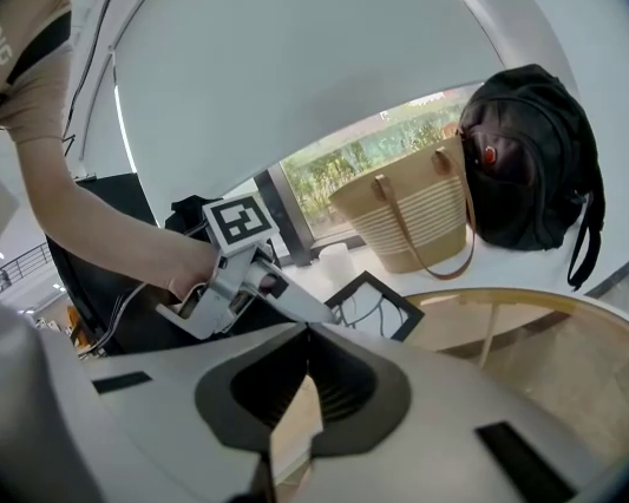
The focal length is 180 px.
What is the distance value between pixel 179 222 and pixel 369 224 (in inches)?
21.74

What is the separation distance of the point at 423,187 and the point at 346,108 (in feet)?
0.982

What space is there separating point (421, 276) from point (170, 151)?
3.514 feet

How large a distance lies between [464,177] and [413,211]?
0.140m

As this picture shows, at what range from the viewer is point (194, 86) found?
43.9 cm

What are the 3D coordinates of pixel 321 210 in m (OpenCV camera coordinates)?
(0.031, -0.175, 0.753)

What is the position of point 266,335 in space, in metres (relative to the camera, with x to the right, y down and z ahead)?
(-0.025, 0.044, 0.087)

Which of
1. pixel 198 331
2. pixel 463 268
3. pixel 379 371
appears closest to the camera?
pixel 379 371

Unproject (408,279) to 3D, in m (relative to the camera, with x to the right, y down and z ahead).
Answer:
(0.226, 0.070, 0.402)

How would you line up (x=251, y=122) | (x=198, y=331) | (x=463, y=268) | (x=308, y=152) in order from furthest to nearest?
(x=308, y=152) → (x=251, y=122) → (x=463, y=268) → (x=198, y=331)

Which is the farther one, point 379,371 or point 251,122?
point 251,122

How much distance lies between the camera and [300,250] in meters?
0.704

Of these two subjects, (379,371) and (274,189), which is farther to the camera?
(274,189)

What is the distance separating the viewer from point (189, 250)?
163 millimetres

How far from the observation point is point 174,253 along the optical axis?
15.3 centimetres

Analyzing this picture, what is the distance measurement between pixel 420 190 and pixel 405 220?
0.232ft

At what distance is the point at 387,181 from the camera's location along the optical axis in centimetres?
33.5

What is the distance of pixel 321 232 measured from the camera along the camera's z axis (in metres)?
0.797

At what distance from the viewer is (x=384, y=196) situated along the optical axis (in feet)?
1.154

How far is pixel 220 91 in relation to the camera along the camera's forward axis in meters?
0.436

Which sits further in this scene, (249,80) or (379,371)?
(249,80)

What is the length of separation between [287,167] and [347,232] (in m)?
0.369

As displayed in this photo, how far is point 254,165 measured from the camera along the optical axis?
1.775ft
